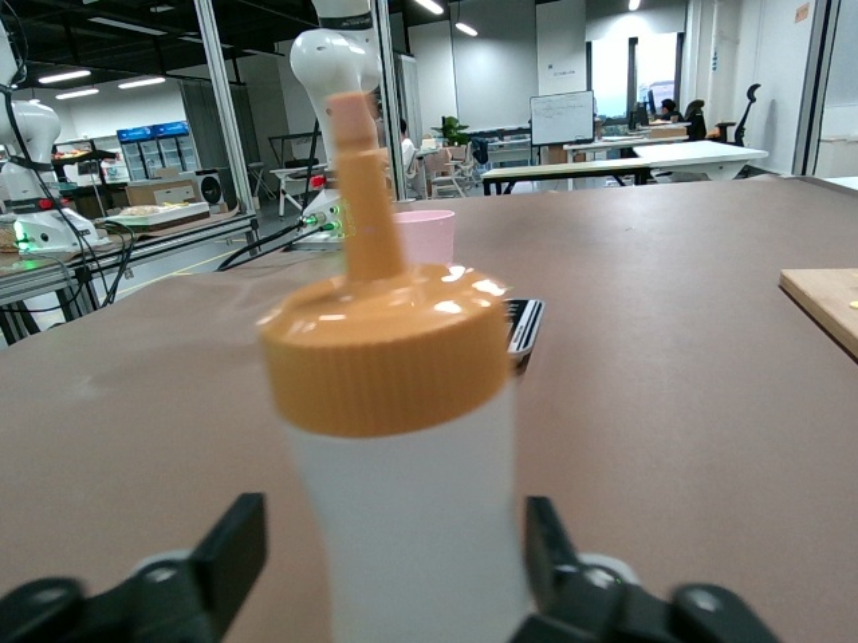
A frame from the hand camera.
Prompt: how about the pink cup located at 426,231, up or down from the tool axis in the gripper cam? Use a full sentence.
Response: In the wrist camera frame, the gripper points at the pink cup located at 426,231 by going up.

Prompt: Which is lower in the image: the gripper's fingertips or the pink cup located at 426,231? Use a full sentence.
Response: In the image, the gripper's fingertips appear lower than the pink cup located at 426,231.

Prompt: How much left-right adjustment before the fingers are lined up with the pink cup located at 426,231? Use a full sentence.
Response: With respect to the gripper tips, the lateral displacement of the pink cup located at 426,231 is 0.9 cm to the right.

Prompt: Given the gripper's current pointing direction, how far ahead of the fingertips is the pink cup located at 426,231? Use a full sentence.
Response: The forward distance from the fingertips along the tool axis to the pink cup located at 426,231 is 31.3 cm.

